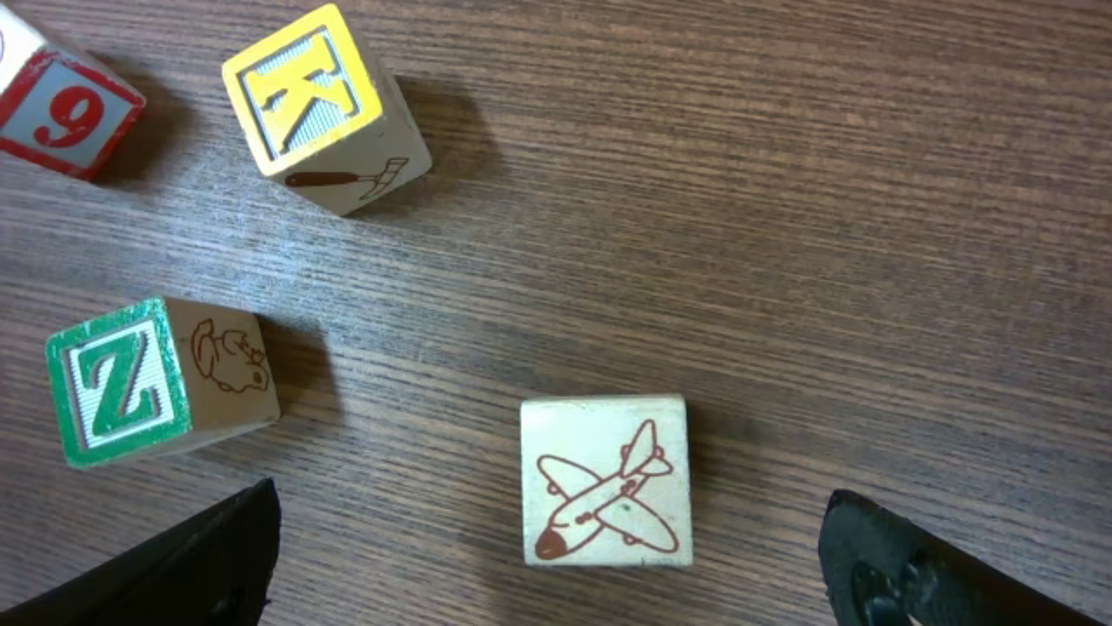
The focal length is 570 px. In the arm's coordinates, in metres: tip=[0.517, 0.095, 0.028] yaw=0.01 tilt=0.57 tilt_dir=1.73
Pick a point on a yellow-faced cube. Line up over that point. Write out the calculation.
Yellow-faced cube: at (322, 112)
Where the gripper would land: (553, 510)
Gap right in the image ≈ -0.048 m
Gap up in the image ≈ 0.077 m
Image right, in the arm's axes = (cos(yaw), sin(yaw)) = (cos(0.01), sin(0.01)) = (1.000, 0.010)
Image up, in the arm's axes = (-sin(yaw), cos(yaw)) = (-0.010, 1.000)
Move = gap right × image right + gap up × image up = -0.048 × (1.000, 0.010) + 0.077 × (-0.010, 1.000) = (-0.049, 0.077) m
New position = tip + move = (0.517, 0.095) + (-0.049, 0.077) = (0.468, 0.172) m
Length of the move = √((-0.049)² + 0.077²) = 0.091 m
Lined up to begin with (within 0.02 m)? 0.091 ≥ 0.02, so no
